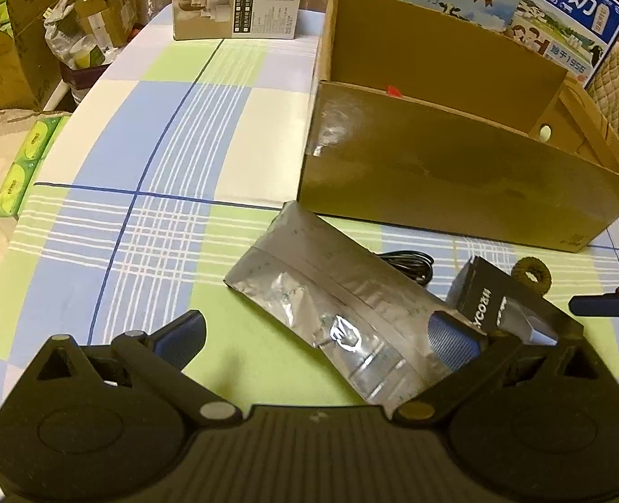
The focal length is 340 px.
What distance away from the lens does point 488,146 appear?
0.19 meters

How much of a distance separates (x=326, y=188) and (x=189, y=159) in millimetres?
133

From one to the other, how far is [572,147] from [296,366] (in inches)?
15.53

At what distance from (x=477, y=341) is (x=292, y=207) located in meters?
0.17

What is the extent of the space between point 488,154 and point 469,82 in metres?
0.22

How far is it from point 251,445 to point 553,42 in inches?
26.39

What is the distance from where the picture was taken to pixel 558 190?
0.22 meters

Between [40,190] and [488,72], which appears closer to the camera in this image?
[40,190]

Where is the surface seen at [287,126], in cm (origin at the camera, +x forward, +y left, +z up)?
(32.6, 2.3, 12.5)

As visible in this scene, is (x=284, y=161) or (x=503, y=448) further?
(x=284, y=161)

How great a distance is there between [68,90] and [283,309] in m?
1.07

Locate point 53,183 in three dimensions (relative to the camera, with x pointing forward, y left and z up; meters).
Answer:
(0.253, 0.245, 0.060)

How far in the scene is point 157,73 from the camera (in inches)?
13.65

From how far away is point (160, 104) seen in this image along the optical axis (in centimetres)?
32.0

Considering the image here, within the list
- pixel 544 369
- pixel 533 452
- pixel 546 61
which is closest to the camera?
pixel 533 452

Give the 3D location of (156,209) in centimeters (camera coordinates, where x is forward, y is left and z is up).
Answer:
(25.8, 12.5, 3.3)

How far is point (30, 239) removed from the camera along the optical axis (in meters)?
0.22

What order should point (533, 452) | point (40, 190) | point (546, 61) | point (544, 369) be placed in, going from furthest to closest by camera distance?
1. point (546, 61)
2. point (40, 190)
3. point (544, 369)
4. point (533, 452)

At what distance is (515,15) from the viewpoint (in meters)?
0.40

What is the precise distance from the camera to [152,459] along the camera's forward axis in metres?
0.05

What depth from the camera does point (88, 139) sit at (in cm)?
28.4

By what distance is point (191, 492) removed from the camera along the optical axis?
0.133 ft

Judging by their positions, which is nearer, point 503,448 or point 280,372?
point 503,448
